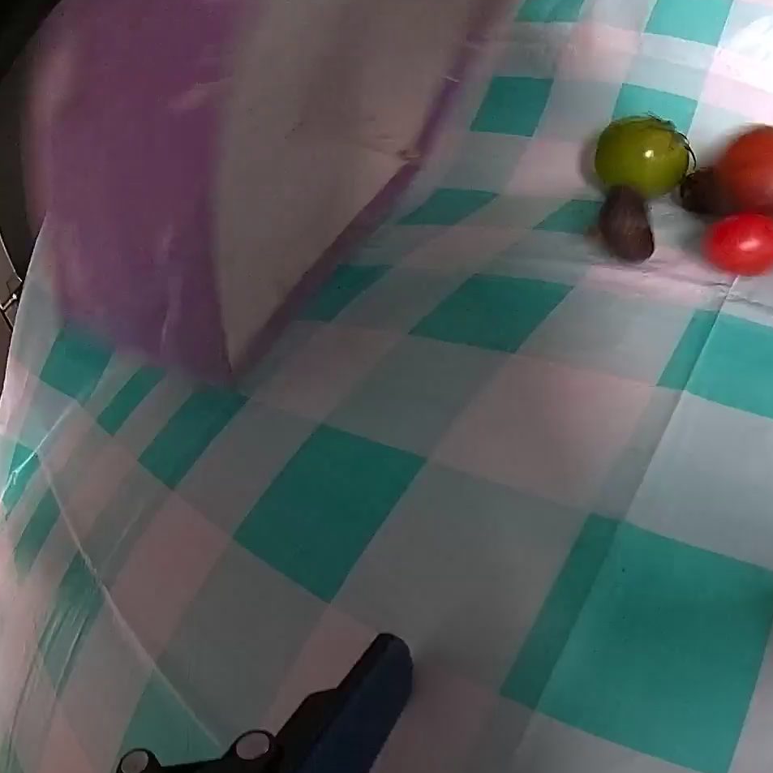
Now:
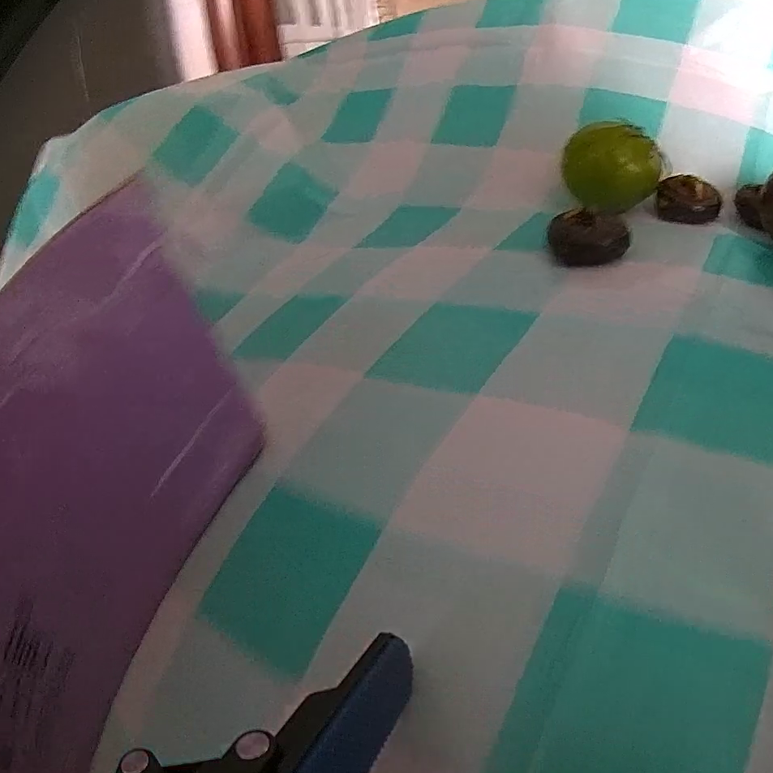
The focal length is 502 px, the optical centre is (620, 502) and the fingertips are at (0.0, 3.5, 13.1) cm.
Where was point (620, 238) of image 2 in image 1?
[648, 224]
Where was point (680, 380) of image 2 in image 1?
[699, 356]
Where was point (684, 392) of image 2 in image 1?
[701, 369]
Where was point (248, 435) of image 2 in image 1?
[284, 392]
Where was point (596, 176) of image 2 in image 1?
[626, 165]
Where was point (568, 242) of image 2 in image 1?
[600, 225]
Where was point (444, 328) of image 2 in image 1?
[482, 297]
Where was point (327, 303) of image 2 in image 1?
[370, 272]
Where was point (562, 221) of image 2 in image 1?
[594, 206]
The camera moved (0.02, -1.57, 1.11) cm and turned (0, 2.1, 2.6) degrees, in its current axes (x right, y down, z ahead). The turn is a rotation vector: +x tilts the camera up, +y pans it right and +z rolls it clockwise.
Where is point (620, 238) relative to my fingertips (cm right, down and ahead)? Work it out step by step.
Match in image 1: (648, 224)
Lens distortion: too large to triangulate
Estimated depth ≈ 20.9 cm
Right of the camera ≈ 0.0 cm
Down from the camera ≈ -12.2 cm
Offset = (right, down, depth) − fingertips = (0.0, -12.2, 20.9) − (0.0, 3.5, 13.1) = (0.0, -15.7, 7.8) cm
Would the fingertips close on that exact spot? no
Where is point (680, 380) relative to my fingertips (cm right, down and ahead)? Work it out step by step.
Match in image 1: (699, 356)
Lens distortion: too large to triangulate
Estimated depth ≈ 16.4 cm
Right of the camera = (x − centre x) × depth ÷ focal length = (680 − 620) × 16.4 ÷ 502 = 2.0 cm
Down from the camera = (y − centre y) × depth ÷ focal length = (380 − 502) × 16.4 ÷ 502 = -4.0 cm
Offset = (right, down, depth) − fingertips = (2.0, -4.0, 16.4) − (0.0, 3.5, 13.1) = (2.0, -7.5, 3.3) cm
Would the fingertips close on that exact spot? no
